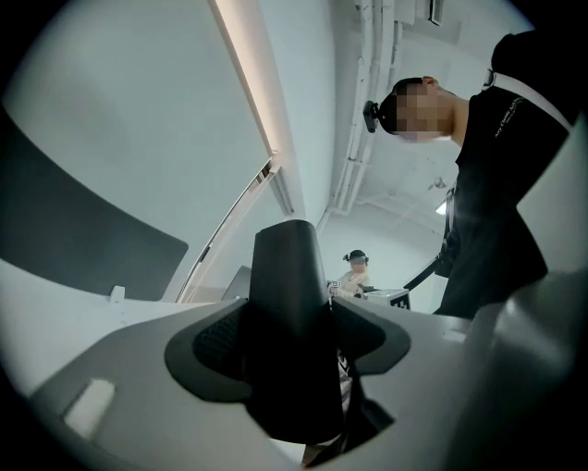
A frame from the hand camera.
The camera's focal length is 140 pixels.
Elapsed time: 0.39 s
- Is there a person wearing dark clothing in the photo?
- Yes, a person wearing dark clothing is visible.
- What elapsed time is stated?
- The stated elapsed time is 0.39 s.
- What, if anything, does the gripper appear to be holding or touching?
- Nothing clearly visible
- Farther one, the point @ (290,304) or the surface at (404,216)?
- the surface at (404,216)
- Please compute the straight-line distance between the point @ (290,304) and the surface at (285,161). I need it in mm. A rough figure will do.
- 1087 millimetres
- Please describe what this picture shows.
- The picture shows a fisheye view of a pale-walled room, with a dark device in the foreground, a person in black wearing head-mounted equipment on the right, and another person in the background.
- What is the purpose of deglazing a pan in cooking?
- Deglazing uses liquid to loosen the browned bits from the pan so that they can flavour a sauce.
